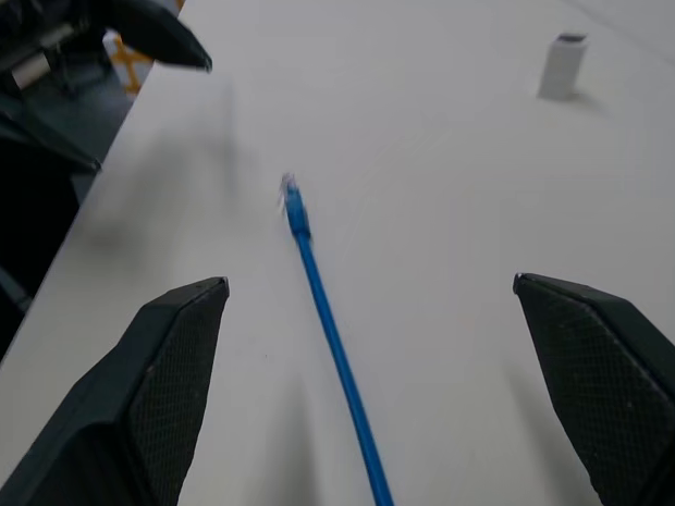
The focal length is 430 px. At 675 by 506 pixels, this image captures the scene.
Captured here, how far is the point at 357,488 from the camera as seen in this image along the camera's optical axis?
0.130 metres

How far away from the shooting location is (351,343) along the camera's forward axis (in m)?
0.163

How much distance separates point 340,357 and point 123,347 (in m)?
0.099

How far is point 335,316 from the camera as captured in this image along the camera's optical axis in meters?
0.172

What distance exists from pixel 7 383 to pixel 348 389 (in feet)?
0.426

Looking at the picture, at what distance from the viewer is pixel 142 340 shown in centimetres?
6.7

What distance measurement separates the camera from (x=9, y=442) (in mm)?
144

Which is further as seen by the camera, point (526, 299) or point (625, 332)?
point (526, 299)

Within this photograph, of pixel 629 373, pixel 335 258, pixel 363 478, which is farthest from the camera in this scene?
pixel 335 258

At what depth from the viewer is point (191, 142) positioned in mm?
263

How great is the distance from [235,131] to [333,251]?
0.125 m

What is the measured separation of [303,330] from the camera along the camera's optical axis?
0.168 meters

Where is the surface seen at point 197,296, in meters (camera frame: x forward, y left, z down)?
(0.084, 0.028, 0.009)

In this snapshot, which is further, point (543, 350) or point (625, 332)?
point (543, 350)

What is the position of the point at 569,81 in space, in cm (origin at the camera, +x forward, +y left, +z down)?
(26.2, -14.3, -10.6)

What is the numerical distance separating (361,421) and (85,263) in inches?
5.79

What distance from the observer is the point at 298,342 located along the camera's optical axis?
0.164 meters
